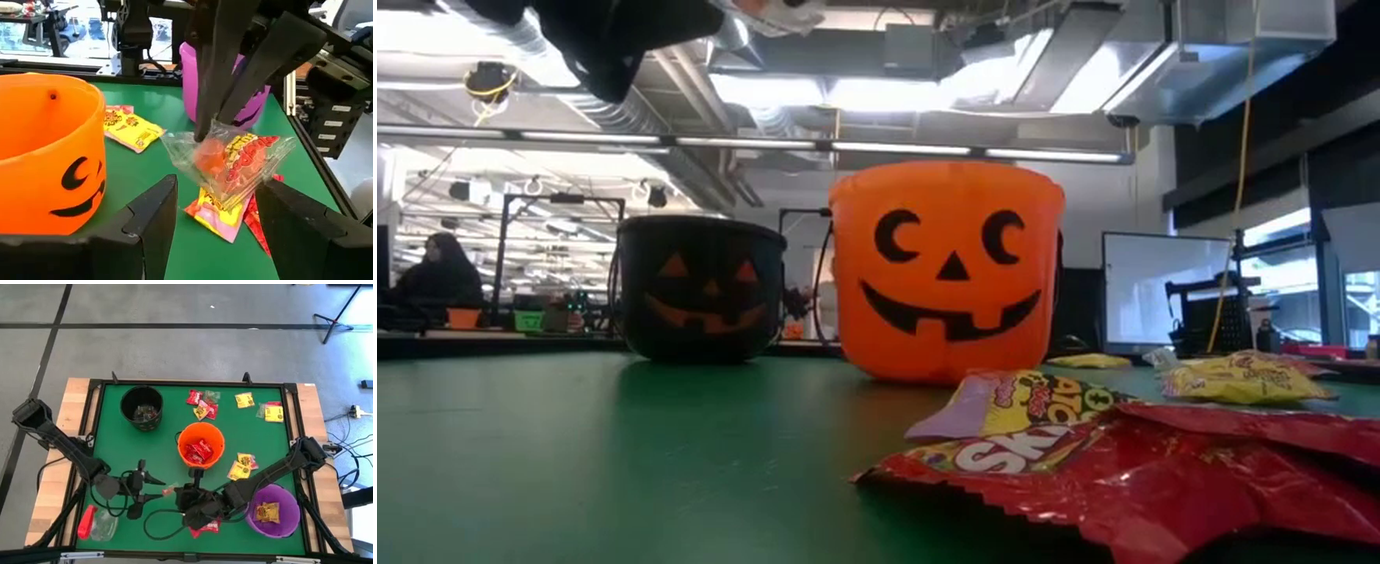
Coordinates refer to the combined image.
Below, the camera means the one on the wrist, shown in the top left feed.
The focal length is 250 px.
**Question:** Out of the orange bucket near (x=13, y=148) and the surface at (x=58, y=156), which one is the farther away?
**Answer:** the orange bucket near (x=13, y=148)

**Question:** What's the depth of the surface at (x=123, y=45) in this frame (meters)?
**Answer:** 0.573 m.

**Question:** Which one is more distant from the lens: the surface at (x=145, y=217) or the surface at (x=227, y=221)?
**Answer:** The surface at (x=227, y=221) is further away.

